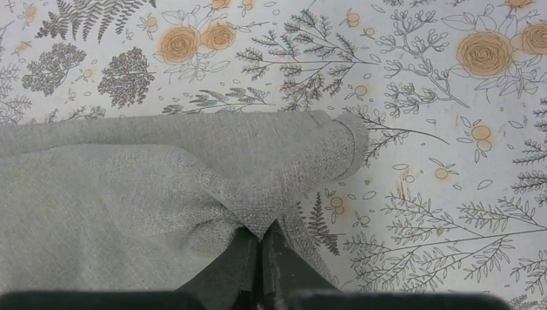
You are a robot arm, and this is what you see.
What distance is the spot at pixel (209, 293) from the camera at? No need to be exact. Spell it out.
Seventy-five millimetres.
Between the spot at pixel (410, 110) and the spot at pixel (207, 5), which is further from where the shot was taken?
The spot at pixel (207, 5).
the spot at pixel (276, 30) vs the spot at pixel (510, 131), which is further away
The spot at pixel (276, 30).
camera to the spot at pixel (483, 108) distance pls
No need to be exact. Spell it out.
Two hundred eighty-six millimetres.
